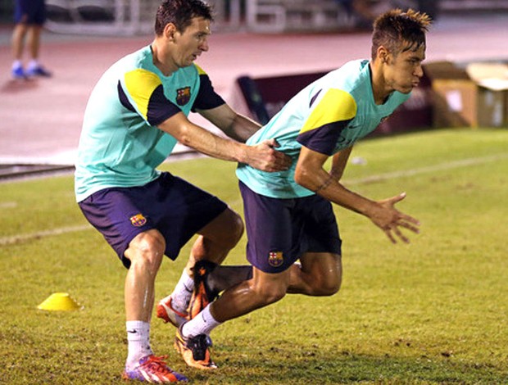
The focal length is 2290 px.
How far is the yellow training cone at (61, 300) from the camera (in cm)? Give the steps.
Endpoints: (37, 306), (80, 306)
Physical span ≈ 27.9 cm
Span in the image = 80 - 37 = 43 px
Depth = focal length * physical span / span in the image = 2290 * 27.9 / 43 = 1485.8 cm
